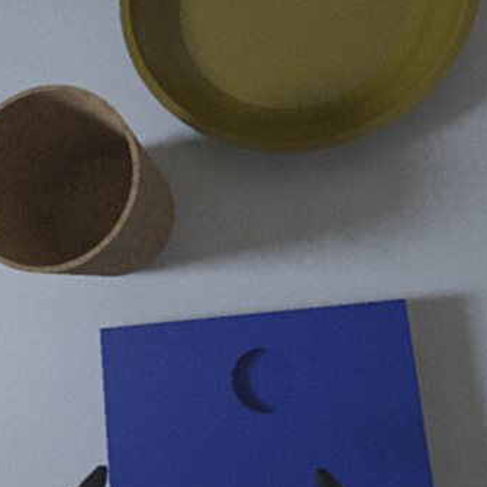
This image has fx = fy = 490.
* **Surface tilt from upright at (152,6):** 61°
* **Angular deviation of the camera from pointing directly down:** 10°
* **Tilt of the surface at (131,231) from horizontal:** 87°
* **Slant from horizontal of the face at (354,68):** 0°
